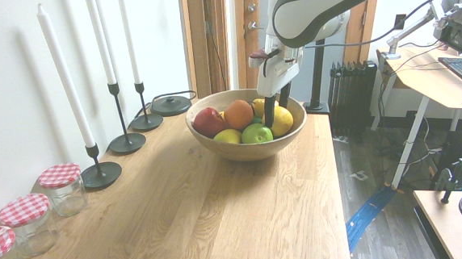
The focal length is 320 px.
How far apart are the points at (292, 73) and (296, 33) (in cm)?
24.1
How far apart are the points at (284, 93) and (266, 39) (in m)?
0.17
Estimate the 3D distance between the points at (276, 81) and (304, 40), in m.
0.15
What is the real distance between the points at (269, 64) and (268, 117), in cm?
14.9
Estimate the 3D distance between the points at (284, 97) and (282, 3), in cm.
31.2
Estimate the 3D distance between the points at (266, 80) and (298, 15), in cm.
17.0
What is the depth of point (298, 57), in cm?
80.5
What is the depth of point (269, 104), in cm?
75.8
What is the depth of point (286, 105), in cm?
84.6
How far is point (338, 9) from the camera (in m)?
0.51
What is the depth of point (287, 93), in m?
0.83
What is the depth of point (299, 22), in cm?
55.2
